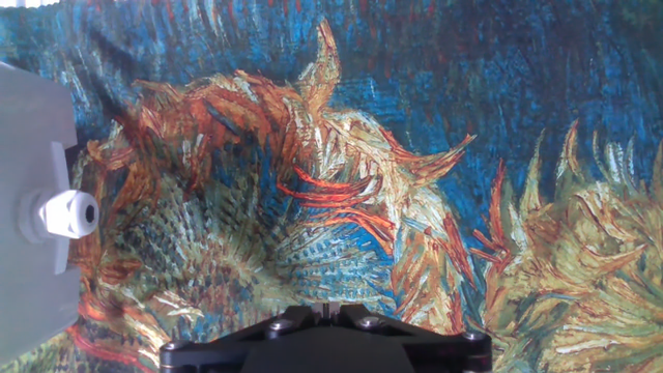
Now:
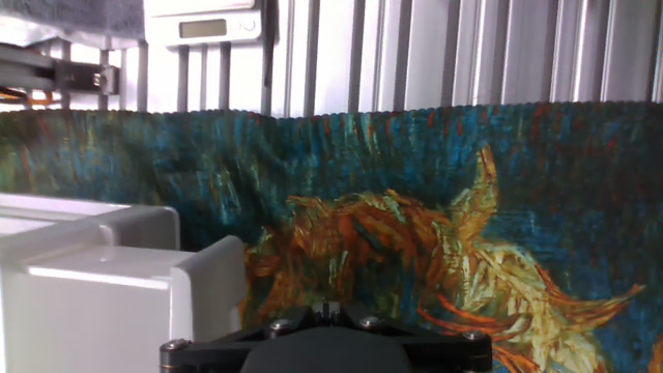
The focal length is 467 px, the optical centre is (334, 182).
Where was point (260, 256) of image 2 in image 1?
[112, 150]
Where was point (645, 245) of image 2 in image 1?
[472, 97]
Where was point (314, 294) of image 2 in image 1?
[170, 178]
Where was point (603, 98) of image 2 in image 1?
out of view
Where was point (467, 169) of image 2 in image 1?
[309, 44]
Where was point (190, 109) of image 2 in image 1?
[28, 5]
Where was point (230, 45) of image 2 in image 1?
out of view
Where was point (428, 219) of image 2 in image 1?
[279, 95]
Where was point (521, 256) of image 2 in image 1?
[366, 121]
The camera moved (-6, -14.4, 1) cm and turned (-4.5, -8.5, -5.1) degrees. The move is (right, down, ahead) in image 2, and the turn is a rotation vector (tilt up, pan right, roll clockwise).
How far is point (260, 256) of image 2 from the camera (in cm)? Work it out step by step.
Same point in image 1: (112, 150)
Lens distortion: small
With the camera's turn undone = (112, 150) rotated by (4.5, 8.5, 5.1) degrees = (195, 100)
Shift in y = 100 - 256 = -156 px
Pixels from centre = 100 - 182 = -82 px
Depth = (focal length * move down - pixels from centre * move ahead) / shift = (467 * (-14.4) - (-82) * 1) / (-156) = (-6724.8 - (-82)) / (-156) = -6642.8 / (-156) = 42.6 cm
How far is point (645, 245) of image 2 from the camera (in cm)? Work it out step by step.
Same point in image 1: (472, 97)
Lens distortion: small
With the camera's turn undone = (472, 97) rotated by (4.5, 8.5, 5.1) degrees = (564, 69)
Shift in y = 69 - 245 = -176 px
Pixels from centre = 69 - 182 = -113 px
Depth = (focal length * move down - pixels from centre * move ahead) / shift = (467 * (-14.4) - (-113) * 1) / (-176) = (-6724.8 - (-113)) / (-176) = -6611.8 / (-176) = 37.6 cm
